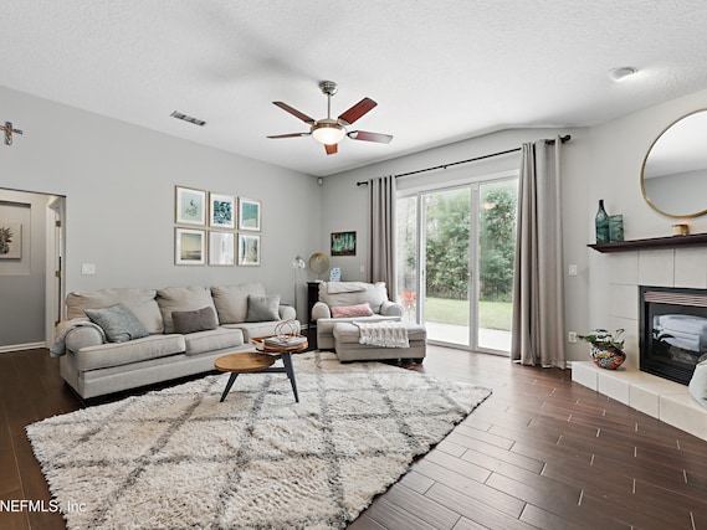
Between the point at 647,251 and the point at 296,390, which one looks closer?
the point at 296,390

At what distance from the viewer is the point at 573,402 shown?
9.99ft

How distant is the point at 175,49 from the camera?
2.73 meters

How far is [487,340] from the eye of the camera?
4715mm

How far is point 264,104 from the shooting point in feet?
12.1

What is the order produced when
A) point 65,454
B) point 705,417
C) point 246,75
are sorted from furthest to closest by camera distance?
1. point 246,75
2. point 705,417
3. point 65,454

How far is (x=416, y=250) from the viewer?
544 cm

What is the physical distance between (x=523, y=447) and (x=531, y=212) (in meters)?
2.87

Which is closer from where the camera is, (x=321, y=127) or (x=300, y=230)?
(x=321, y=127)

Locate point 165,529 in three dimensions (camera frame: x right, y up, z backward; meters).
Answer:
(-0.81, -1.14, -1.49)

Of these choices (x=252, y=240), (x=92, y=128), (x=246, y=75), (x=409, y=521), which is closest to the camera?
(x=409, y=521)

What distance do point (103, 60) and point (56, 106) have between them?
1.36 meters

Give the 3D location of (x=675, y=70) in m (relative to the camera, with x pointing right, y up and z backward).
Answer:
(2.63, 1.60, -2.89)

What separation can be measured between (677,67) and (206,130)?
188 inches

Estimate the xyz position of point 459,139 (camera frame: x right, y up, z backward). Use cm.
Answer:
(144, 172, -478)

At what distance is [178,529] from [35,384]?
116 inches

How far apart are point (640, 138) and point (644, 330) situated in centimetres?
195

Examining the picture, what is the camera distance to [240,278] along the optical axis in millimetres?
5432

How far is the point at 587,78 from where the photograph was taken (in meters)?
3.07

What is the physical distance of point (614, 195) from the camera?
3792 millimetres

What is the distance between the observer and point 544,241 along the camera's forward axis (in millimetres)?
4144

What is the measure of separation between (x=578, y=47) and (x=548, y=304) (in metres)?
2.66

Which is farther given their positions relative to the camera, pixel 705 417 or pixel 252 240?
pixel 252 240
